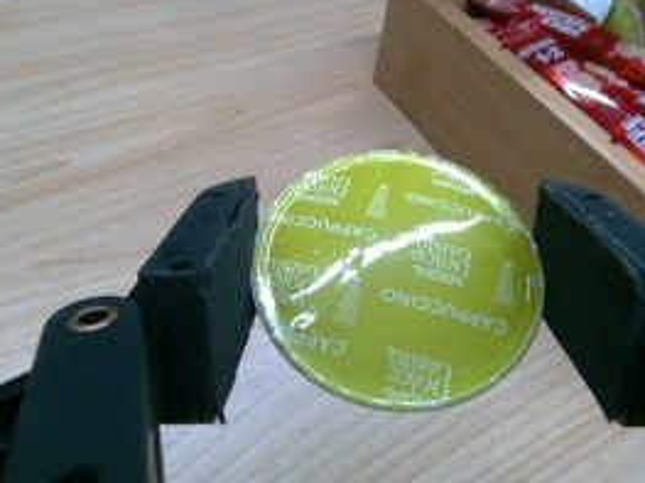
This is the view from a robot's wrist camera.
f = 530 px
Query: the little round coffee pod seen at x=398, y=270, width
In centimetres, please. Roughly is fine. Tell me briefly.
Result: I'd estimate 5 centimeters.
